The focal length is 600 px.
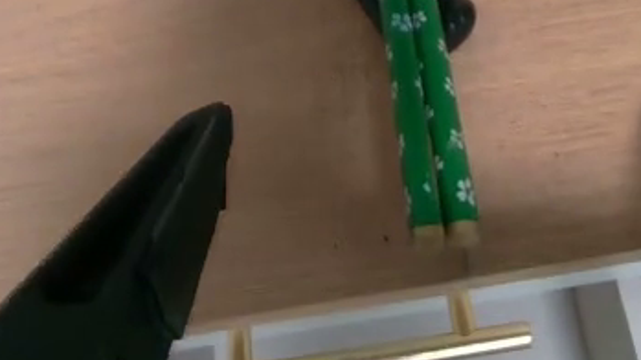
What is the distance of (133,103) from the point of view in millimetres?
160

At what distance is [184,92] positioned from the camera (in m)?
0.158

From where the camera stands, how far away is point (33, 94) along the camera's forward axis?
16.6 centimetres

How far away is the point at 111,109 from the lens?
0.528 feet

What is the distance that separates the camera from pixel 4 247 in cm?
15.7

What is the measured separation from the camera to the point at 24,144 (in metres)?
0.163

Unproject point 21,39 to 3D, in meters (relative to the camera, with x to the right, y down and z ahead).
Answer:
(-0.078, -0.038, 0.171)

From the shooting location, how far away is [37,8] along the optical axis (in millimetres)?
172

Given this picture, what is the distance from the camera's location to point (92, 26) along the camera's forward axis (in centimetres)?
16.8

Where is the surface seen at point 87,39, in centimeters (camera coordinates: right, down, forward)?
(-6.0, -3.7, 16.7)

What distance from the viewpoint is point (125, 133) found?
0.158m
